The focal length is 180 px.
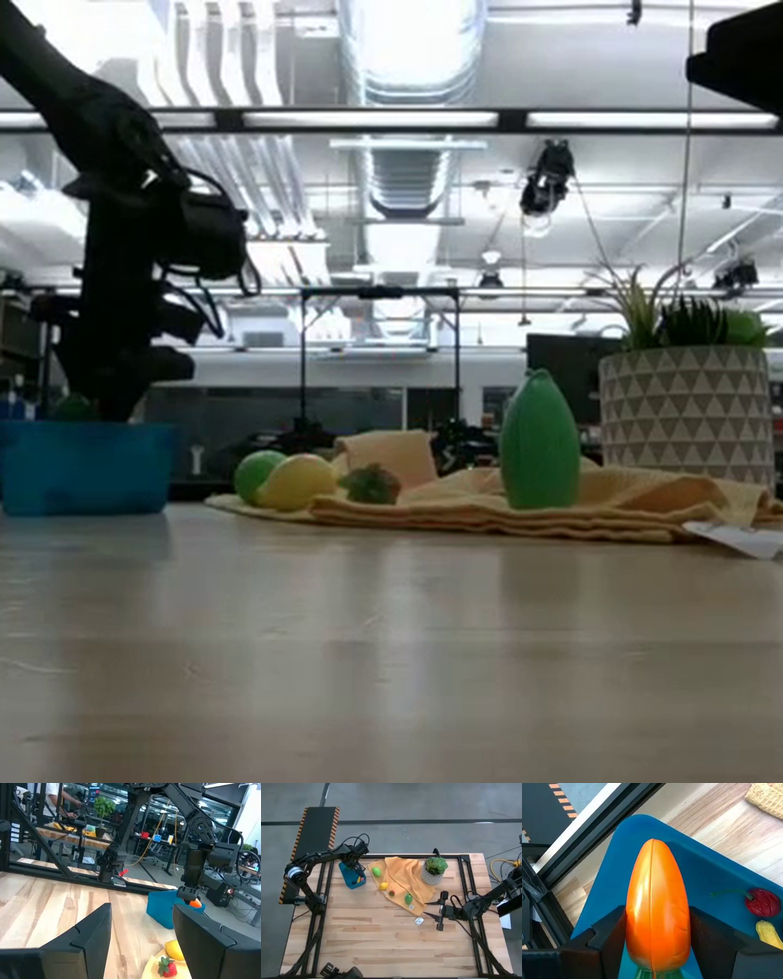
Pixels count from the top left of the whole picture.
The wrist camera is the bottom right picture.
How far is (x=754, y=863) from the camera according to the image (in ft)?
0.49

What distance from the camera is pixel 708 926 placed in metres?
0.08

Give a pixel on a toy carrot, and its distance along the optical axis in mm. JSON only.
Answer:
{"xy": [655, 899], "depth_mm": 92}

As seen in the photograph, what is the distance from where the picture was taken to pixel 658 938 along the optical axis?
0.294 ft

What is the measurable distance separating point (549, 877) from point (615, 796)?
0.397 ft

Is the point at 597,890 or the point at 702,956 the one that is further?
the point at 597,890

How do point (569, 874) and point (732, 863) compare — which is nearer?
point (732, 863)

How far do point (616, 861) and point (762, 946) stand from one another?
9.8cm

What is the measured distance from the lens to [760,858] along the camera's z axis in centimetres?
14.9

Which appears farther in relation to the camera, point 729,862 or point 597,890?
point 729,862

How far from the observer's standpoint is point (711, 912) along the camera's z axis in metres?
0.17

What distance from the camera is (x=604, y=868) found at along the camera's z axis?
0.12 meters

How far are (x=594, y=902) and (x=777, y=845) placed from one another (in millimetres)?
149

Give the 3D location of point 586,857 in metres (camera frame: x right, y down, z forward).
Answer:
(-0.078, -0.028, 0.202)

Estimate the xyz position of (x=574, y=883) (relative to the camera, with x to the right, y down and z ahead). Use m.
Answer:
(-0.098, 0.003, 0.214)

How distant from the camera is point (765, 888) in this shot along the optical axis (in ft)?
0.49

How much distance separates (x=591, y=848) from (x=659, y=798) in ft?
0.29

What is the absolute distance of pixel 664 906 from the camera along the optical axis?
9.1 centimetres
